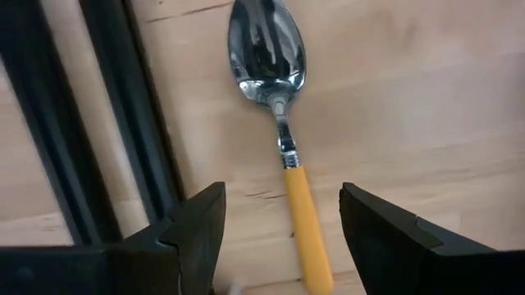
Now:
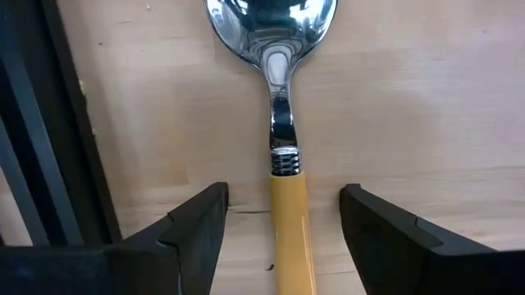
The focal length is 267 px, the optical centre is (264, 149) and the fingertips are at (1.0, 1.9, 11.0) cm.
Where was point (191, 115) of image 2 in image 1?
[231, 139]
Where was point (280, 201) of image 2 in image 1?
[292, 184]
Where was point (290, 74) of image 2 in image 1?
[287, 108]
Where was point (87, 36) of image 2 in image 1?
[169, 103]
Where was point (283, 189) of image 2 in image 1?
[291, 177]
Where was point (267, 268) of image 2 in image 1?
[290, 235]
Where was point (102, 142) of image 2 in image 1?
[180, 162]
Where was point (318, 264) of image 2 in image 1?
[326, 230]
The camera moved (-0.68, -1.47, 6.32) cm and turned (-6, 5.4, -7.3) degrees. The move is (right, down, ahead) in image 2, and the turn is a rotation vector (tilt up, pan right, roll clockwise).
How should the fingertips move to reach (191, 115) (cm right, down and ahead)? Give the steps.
Same point in image 1: (231, 139)
Lens distortion: small
Without the rotation = (231, 139) rotated by (6, -5.4, 7.3) degrees = (208, 105)
Disparity in x = 208 - 191 = 17 px
Pixels from centre = 208 - 264 = -56 px
Depth = (focal length × move right - pixels from centre × move ahead) / disparity = (267 × (-0.68) - (-56) × 6.32) / 17 = (-181.56 - (-353.92)) / 17 = 172.36 / 17 = 10.1 cm
Right of the camera = (x - centre x) × depth / focal length = (191 - 264) × 10.1 / 267 = -2.8 cm
Down from the camera = (y - centre y) × depth / focal length = (115 - 149) × 10.1 / 267 = -1.3 cm
Offset = (right, down, depth) - fingertips = (-2.8, -1.3, 10.1) - (1.0, 1.9, 11.0) = (-3.8, -3.2, -0.9) cm
Between the fingers? no
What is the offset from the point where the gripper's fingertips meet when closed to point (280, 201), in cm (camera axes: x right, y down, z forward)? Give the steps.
Same point in image 1: (292, 184)
Lens distortion: small
Without the rotation = (292, 184) rotated by (6, -5.4, 7.3) degrees = (264, 157)
Disparity in y = 157 - 201 = -44 px
Pixels from centre = 157 - 149 = 8 px
Depth = (focal length × move down - pixels from centre × move ahead) / disparity = (267 × (-1.47) - 8 × 6.32) / (-44) = (-392.49 - 50.56) / (-44) = -443.05 / (-44) = 10.1 cm
Right of the camera = (x - centre x) × depth / focal length = (280 - 264) × 10.1 / 267 = 0.6 cm
Down from the camera = (y - centre y) × depth / focal length = (201 - 149) × 10.1 / 267 = 2.0 cm
Offset = (right, down, depth) - fingertips = (0.6, 2.0, 10.1) - (1.0, 1.9, 11.0) = (-0.4, 0.1, -0.9) cm
Between the fingers? yes
